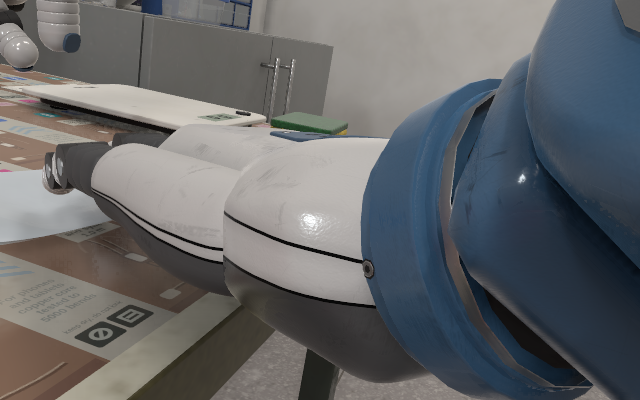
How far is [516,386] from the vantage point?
9.8 cm

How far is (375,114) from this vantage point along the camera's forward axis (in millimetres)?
2148

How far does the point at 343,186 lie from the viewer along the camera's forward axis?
0.115m

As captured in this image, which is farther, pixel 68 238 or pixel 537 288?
pixel 68 238

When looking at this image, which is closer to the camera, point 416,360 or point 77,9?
point 416,360

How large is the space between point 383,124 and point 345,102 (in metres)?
0.176

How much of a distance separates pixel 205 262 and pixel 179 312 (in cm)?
10.0

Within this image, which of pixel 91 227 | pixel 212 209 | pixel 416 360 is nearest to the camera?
pixel 416 360

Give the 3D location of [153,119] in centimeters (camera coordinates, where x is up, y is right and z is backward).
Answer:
(7.6, -15.8, -52.2)

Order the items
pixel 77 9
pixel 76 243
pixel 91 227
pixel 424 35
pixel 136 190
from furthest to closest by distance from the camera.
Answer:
1. pixel 424 35
2. pixel 77 9
3. pixel 91 227
4. pixel 76 243
5. pixel 136 190

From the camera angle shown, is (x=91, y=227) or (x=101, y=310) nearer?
(x=101, y=310)

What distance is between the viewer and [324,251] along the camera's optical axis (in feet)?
0.363

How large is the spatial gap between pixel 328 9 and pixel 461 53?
1.765 ft

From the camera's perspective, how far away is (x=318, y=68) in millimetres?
1588

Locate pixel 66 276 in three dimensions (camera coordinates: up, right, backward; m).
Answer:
(-0.033, -0.109, -0.235)

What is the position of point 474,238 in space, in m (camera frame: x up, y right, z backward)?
(-0.005, 0.021, -0.076)

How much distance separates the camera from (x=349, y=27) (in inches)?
83.12

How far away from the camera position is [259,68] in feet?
4.029

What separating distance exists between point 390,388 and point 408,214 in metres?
1.485

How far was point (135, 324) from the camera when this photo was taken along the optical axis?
0.208 m

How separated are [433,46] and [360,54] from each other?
0.279 m

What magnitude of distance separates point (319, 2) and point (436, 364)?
2180 millimetres

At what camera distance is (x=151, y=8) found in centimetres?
136.7
